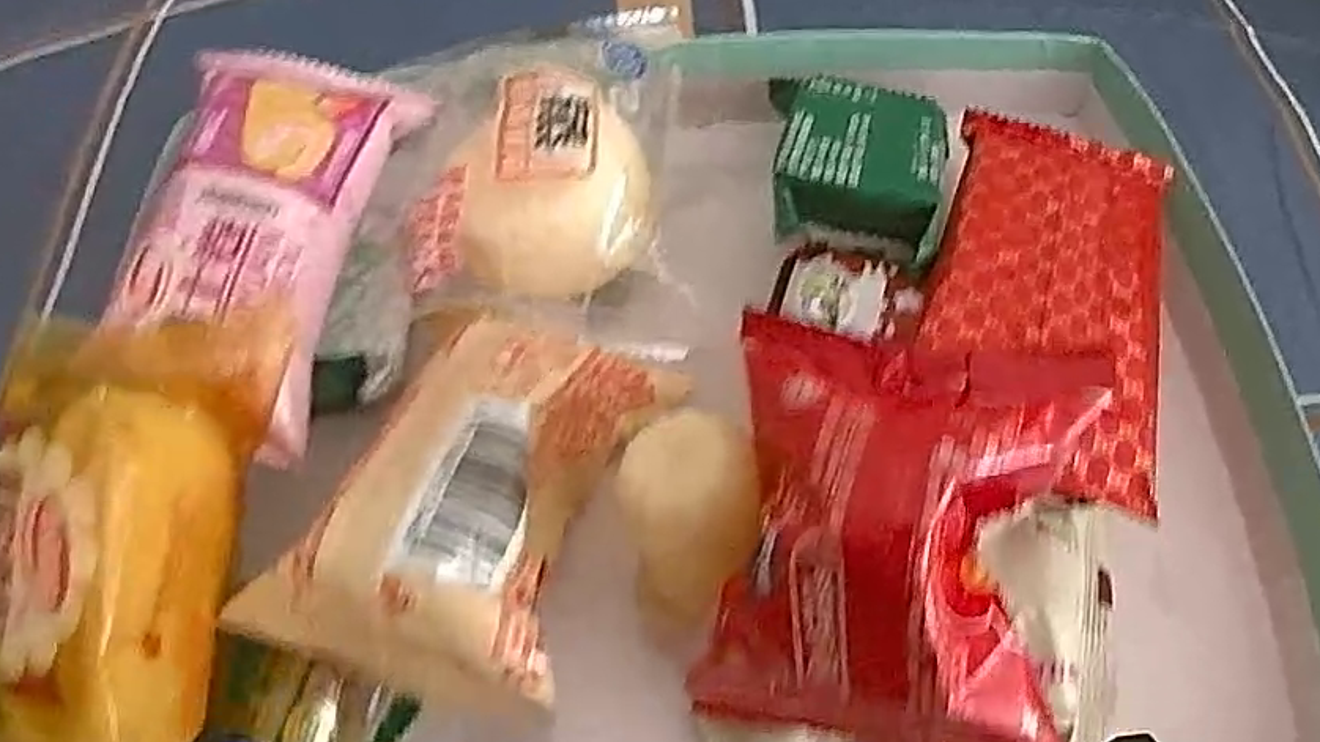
If this photo were mirrored left-to-right, would the red patterned packet @ (1048, 255) appear on the right or left of the barcode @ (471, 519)?
Left
Turn the image a quarter turn anticlockwise: which of the red patterned packet @ (1048, 255) or the barcode is then nearer the right-hand edge?
The barcode
Which sits closer to the frame's right border: the red patterned packet @ (1048, 255) or the pink pack?
The red patterned packet
Shove the barcode toward the pink pack: does it go left or right in this picture?
Left
